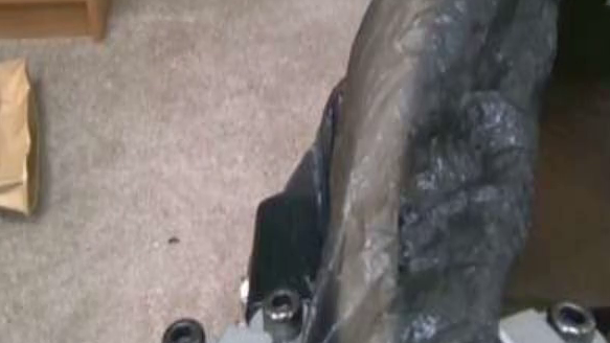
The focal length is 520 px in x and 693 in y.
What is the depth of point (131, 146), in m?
0.762
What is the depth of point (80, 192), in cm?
70.7
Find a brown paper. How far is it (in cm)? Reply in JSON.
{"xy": [1, 115], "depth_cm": 71.1}
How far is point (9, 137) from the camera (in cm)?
69.3
